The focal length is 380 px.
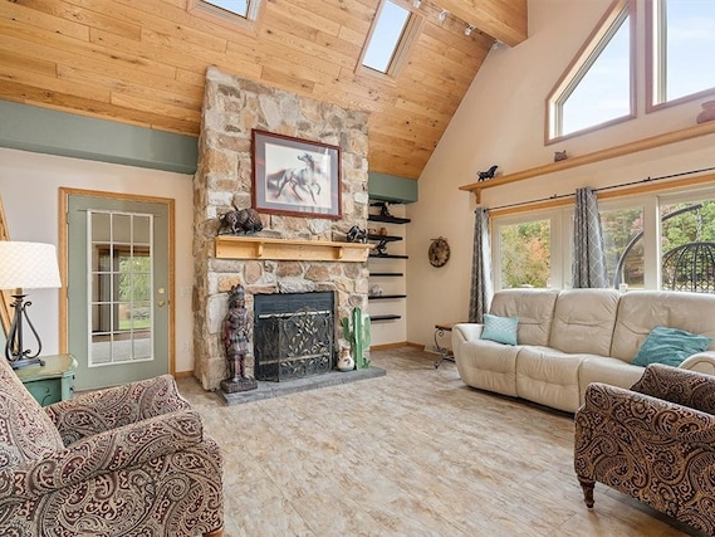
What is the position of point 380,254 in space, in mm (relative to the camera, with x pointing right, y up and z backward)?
(360, 217, -6001)

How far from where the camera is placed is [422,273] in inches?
238

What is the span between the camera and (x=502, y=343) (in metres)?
3.82

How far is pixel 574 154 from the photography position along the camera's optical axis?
13.4 feet

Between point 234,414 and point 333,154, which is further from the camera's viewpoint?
point 333,154

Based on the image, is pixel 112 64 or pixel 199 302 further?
pixel 199 302

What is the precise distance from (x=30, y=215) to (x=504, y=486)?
4.64 meters

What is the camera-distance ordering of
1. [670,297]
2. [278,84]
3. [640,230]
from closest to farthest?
[670,297], [640,230], [278,84]

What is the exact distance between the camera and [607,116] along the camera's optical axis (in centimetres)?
388

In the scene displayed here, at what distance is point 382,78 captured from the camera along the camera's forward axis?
185 inches

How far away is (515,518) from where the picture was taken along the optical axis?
184cm

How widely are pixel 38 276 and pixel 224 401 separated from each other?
1859 millimetres

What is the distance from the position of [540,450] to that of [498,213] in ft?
10.1

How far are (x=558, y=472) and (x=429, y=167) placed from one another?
4.63 metres

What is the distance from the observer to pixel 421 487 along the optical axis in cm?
213

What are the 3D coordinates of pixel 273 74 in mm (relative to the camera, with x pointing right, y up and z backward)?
(-906, 2092, -4169)

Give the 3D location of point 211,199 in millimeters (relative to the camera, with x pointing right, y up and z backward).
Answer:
(-1479, 703, -3939)

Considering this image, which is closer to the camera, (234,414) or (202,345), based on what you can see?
(234,414)

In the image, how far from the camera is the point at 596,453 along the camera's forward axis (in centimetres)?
185

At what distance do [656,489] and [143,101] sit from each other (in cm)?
487

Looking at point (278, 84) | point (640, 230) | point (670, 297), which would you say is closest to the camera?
point (670, 297)

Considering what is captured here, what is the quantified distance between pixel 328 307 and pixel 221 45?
294 cm

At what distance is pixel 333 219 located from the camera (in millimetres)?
4708
